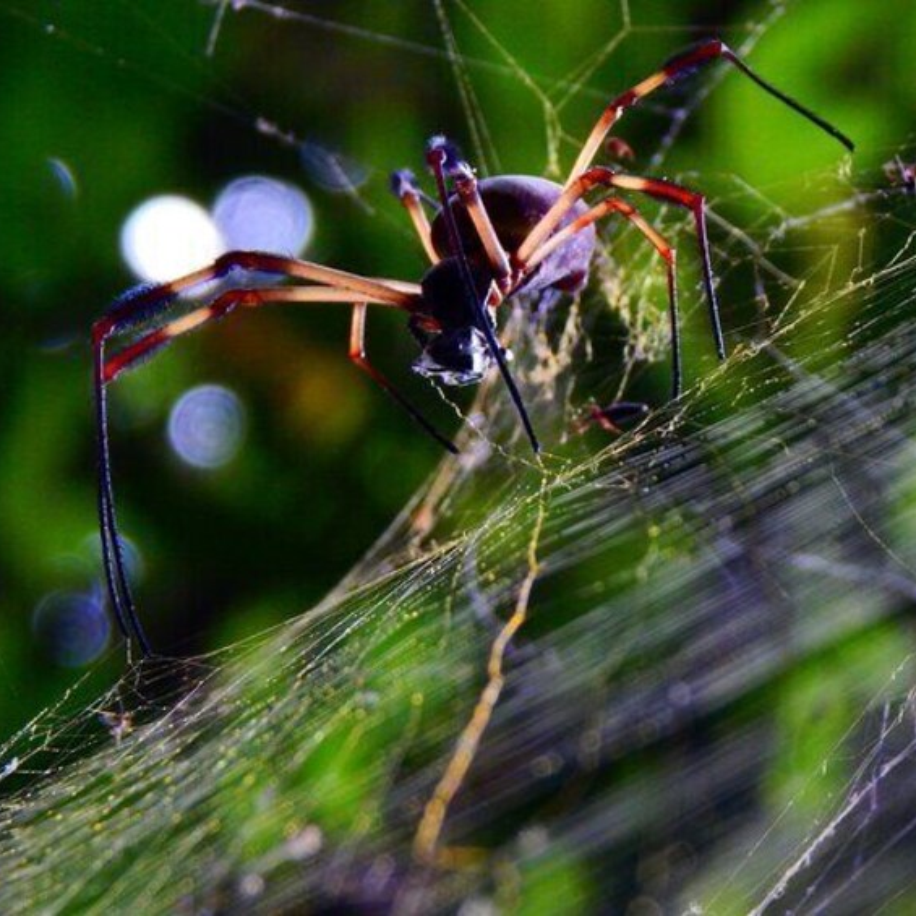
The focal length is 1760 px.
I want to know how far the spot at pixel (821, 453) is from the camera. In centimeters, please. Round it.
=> 20 cm
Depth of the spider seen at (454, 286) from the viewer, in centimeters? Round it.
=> 21 cm
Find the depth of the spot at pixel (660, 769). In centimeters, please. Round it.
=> 21 cm
